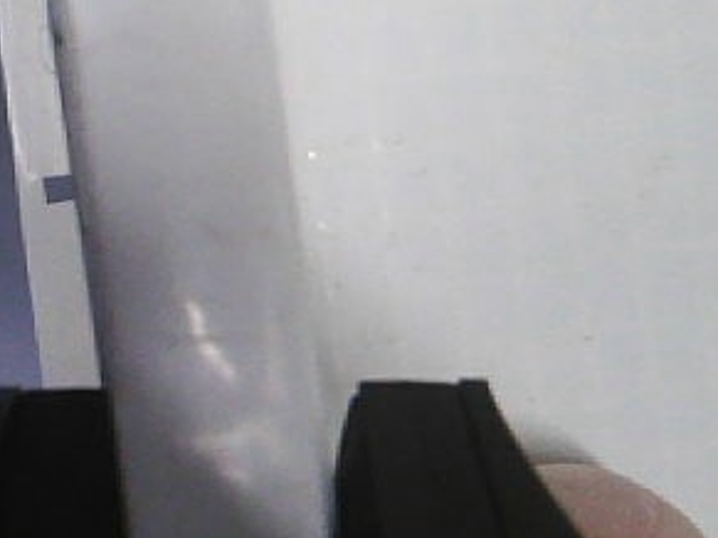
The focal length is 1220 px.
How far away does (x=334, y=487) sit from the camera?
0.330 feet

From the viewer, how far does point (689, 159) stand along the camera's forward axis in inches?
14.08

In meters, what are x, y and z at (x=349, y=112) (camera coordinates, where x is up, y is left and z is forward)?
(0.042, 0.003, 0.326)

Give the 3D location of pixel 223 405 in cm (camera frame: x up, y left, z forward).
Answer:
(-0.9, 0.9, 8.2)

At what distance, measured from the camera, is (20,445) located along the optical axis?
0.097 m

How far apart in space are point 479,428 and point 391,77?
23.1 centimetres

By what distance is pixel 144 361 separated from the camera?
81mm

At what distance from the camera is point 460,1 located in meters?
0.321

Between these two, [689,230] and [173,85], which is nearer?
[173,85]

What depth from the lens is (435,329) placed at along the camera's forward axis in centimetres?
32.9

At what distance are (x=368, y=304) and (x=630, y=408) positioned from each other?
0.265ft

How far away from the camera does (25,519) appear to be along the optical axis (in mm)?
90

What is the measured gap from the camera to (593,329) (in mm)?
354

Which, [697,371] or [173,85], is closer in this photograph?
[173,85]

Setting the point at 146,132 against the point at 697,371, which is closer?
the point at 146,132

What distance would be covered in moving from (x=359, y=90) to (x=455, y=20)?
1.23 inches

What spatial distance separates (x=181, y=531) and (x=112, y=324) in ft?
0.047

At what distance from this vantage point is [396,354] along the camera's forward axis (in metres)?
0.334

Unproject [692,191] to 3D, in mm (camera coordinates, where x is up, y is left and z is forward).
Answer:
(23, -95, 360)

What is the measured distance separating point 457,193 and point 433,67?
0.035 metres

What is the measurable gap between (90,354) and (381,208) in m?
0.162
